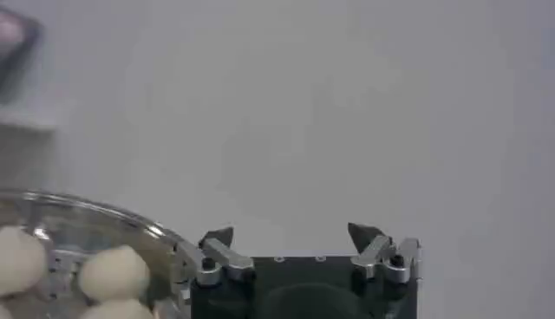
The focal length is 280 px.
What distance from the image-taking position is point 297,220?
1.682 ft

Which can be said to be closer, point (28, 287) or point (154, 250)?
point (28, 287)

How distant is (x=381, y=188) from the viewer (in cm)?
47.2

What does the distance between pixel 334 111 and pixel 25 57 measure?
0.942 meters

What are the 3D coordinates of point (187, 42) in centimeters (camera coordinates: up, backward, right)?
(28.4, -65.7, -21.4)

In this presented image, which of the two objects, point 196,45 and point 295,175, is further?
point 196,45

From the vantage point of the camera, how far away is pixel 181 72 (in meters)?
0.650

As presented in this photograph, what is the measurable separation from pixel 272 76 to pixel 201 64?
7.08 inches

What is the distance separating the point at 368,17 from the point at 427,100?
0.624 ft

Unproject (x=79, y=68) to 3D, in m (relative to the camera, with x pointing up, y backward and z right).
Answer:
(0.259, -0.763, -0.547)

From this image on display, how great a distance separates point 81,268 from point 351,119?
0.454m

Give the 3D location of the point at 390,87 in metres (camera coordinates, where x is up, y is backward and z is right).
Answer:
(0.132, -0.491, 0.194)

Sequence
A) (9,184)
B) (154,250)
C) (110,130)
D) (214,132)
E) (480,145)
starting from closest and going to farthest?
(154,250), (480,145), (214,132), (110,130), (9,184)

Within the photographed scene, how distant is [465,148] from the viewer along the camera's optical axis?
45.3 centimetres

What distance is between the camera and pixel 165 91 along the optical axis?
2.153ft

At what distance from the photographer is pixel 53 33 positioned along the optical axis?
32.23 inches

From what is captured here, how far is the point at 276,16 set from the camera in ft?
1.932

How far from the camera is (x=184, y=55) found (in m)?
0.654

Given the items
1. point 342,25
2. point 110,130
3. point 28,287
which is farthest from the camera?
point 110,130

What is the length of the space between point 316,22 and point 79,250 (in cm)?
54.8

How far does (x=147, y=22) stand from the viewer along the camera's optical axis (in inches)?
27.84

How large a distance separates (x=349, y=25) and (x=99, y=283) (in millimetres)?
561

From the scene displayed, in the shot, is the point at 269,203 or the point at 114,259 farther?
the point at 269,203
